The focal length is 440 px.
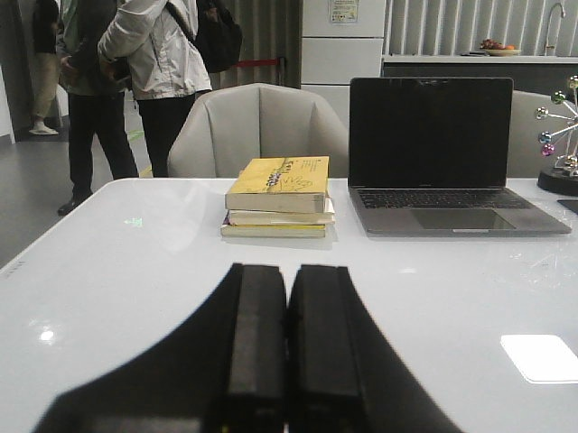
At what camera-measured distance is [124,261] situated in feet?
1.93

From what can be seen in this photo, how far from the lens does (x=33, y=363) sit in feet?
1.30

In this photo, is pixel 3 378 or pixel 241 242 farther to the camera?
pixel 241 242

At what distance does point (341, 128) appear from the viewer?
1.17 metres

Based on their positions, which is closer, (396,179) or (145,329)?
(145,329)

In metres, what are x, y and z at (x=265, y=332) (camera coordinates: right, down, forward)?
(-0.005, 0.026, 0.085)

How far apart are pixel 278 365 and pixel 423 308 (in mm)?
437

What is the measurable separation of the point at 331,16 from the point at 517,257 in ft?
9.82

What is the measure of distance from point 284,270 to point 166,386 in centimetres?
50.0

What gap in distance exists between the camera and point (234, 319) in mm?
88

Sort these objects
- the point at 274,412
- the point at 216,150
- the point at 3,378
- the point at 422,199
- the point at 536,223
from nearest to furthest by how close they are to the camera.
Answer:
1. the point at 274,412
2. the point at 3,378
3. the point at 536,223
4. the point at 422,199
5. the point at 216,150

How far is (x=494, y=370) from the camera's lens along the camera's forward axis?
0.39m

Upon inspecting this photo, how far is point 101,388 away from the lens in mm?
63

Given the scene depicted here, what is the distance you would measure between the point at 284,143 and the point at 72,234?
2.173ft

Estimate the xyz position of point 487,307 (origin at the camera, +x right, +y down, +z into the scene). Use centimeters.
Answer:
(21.3, 12.0, 48.2)

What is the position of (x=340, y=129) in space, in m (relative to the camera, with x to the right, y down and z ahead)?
(0.132, -0.176, 1.162)

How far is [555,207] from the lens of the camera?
0.78m

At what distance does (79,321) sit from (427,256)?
1.398 ft

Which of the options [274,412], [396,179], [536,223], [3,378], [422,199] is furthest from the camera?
[396,179]

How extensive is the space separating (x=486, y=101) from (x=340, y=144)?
0.39 meters

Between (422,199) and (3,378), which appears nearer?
(3,378)

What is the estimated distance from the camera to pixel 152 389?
64mm

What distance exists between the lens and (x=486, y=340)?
428 mm
